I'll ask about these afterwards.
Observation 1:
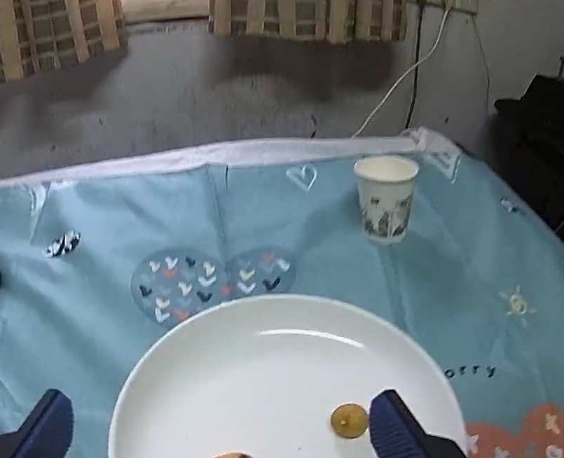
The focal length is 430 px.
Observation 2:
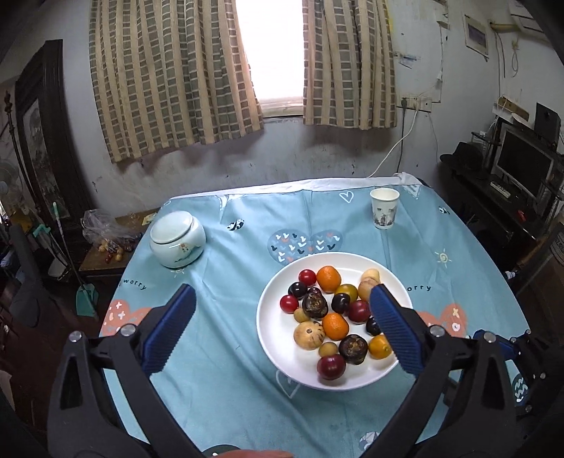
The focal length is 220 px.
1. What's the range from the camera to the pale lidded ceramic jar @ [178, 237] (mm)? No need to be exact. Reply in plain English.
The z-distance from the camera to the pale lidded ceramic jar @ [178, 237] is 414 millimetres.
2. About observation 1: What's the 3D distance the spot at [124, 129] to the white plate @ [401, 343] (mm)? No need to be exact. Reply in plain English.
distance from the spot at [124, 129] to the white plate @ [401, 343] is roughly 909 millimetres
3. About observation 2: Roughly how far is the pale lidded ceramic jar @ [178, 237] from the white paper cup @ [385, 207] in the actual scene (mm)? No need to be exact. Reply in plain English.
The distance of the pale lidded ceramic jar @ [178, 237] from the white paper cup @ [385, 207] is about 453 millimetres.
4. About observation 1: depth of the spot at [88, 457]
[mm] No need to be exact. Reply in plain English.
Relative to the camera, the spot at [88, 457] sits at a depth of 261 millimetres.
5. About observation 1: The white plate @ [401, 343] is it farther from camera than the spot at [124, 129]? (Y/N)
N
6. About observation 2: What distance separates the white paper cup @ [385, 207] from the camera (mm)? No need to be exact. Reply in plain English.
The white paper cup @ [385, 207] lies at roughly 450 millimetres from the camera.
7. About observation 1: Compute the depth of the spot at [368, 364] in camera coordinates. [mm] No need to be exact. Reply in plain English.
From the lens, the spot at [368, 364] is about 342 millimetres away.
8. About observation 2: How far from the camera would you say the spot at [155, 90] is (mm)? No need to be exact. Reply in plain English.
The z-distance from the camera to the spot at [155, 90] is 779 millimetres.
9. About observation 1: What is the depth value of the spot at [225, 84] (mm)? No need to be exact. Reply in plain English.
Seen from the camera, the spot at [225, 84] lies at a depth of 1030 millimetres.
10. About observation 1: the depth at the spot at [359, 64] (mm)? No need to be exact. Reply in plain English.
Relative to the camera, the spot at [359, 64] sits at a depth of 1087 millimetres.
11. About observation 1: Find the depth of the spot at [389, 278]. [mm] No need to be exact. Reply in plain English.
The depth at the spot at [389, 278] is 435 millimetres.
